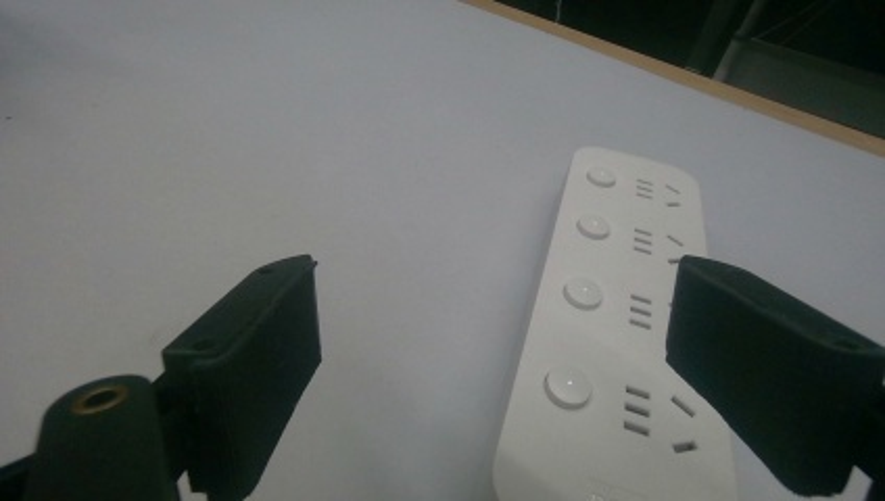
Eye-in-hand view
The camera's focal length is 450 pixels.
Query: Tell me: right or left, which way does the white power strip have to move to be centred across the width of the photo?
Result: left
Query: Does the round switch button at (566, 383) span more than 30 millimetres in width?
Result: No.
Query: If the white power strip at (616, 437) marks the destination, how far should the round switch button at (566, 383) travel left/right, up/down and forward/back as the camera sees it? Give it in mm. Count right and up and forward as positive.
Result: (+11, -12, -10)
